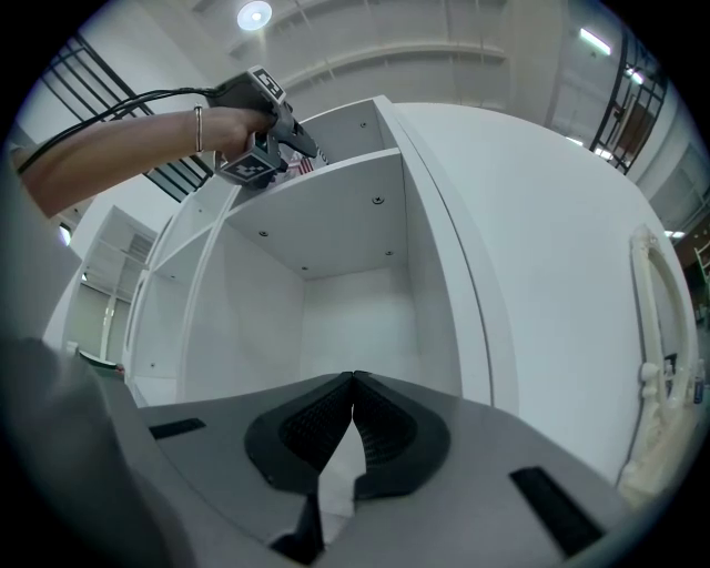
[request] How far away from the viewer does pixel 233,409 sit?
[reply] Close to 0.046 m.
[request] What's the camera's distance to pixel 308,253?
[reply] The depth is 0.305 m.
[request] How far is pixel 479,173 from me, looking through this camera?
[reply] Its depth is about 0.392 m.
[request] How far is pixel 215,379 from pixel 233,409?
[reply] About 0.190 m apart.
